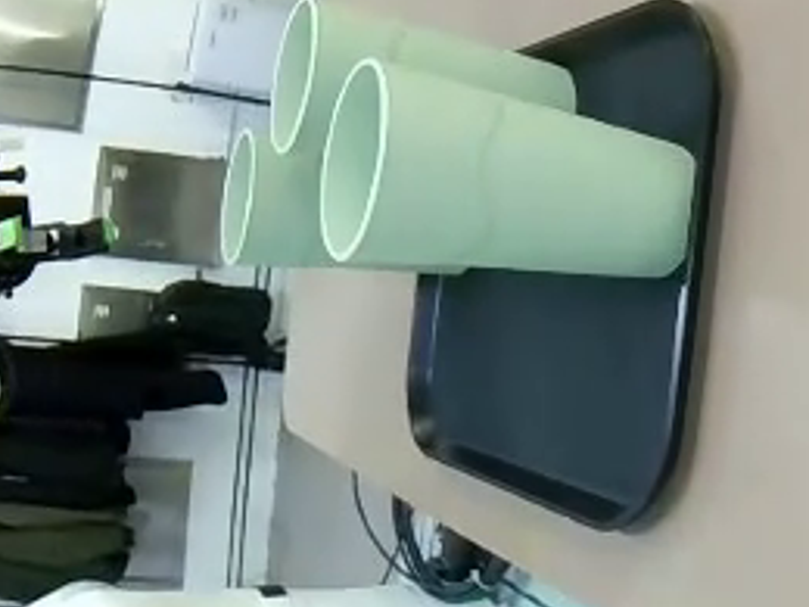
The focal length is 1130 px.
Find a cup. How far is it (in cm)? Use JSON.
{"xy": [452, 175], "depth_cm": 44.2}
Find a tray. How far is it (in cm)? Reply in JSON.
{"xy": [549, 378], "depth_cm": 63.3}
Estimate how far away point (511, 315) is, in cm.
68.1
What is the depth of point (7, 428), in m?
3.70
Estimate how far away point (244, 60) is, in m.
3.98
